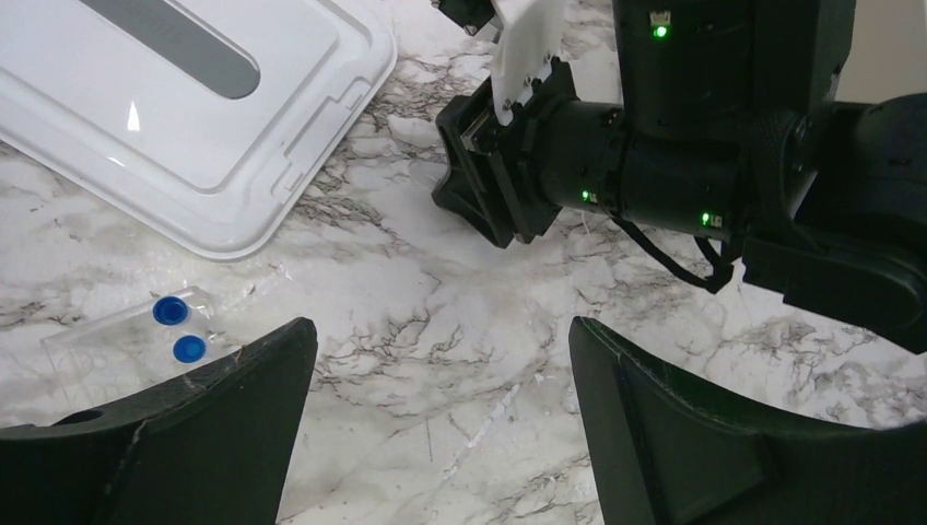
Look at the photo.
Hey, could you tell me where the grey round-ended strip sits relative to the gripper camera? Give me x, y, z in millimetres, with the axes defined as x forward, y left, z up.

297, 186, 146

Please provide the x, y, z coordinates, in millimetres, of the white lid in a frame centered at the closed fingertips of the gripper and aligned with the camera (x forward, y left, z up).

142, 181, 128

